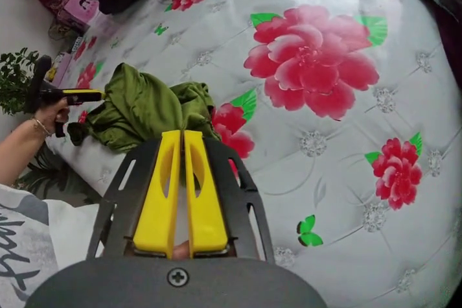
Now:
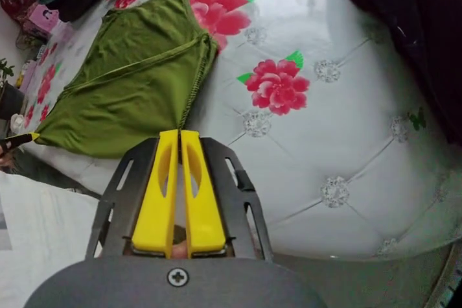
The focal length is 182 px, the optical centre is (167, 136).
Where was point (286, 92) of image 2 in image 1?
[404, 182]
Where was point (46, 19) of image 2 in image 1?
[83, 9]
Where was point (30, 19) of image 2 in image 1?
[65, 8]
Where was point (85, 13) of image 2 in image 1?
[132, 6]
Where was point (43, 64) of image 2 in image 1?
[80, 59]
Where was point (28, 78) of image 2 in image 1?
[61, 71]
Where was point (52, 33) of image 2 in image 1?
[90, 25]
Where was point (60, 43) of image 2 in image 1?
[100, 37]
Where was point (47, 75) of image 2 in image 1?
[85, 74]
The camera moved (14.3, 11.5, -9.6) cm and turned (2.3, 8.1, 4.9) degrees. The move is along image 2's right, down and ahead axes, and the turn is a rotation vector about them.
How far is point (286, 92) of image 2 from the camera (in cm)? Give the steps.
Same point in image 1: (404, 182)
Lens distortion: too large to triangulate
Estimated depth ≈ 25.6 cm
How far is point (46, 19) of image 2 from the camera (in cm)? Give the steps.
Same point in image 1: (83, 9)
Lens distortion: too large to triangulate
Estimated depth ≈ 119.2 cm
